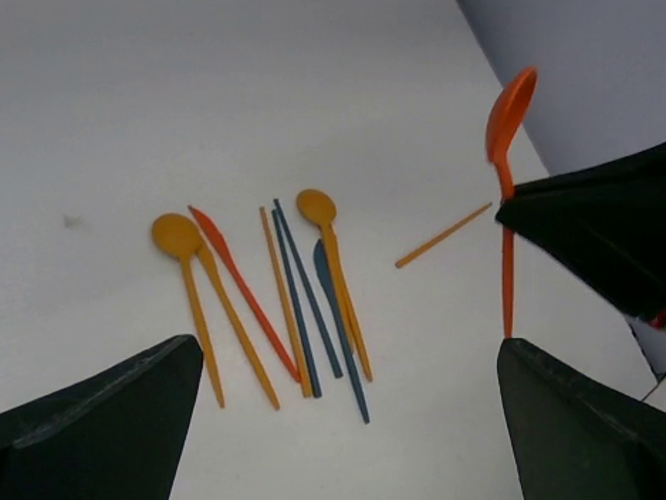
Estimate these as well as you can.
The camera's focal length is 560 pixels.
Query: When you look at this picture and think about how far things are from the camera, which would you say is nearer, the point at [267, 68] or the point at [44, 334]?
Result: point at [44, 334]
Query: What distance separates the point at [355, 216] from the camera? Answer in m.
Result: 0.601
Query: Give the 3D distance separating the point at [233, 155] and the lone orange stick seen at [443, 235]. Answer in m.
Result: 0.256
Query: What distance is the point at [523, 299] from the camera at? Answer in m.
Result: 0.677
